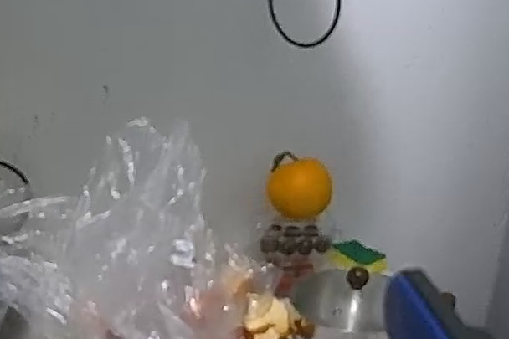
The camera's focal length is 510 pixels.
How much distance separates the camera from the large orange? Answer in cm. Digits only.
71.0
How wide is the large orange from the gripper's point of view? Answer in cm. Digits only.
9.7
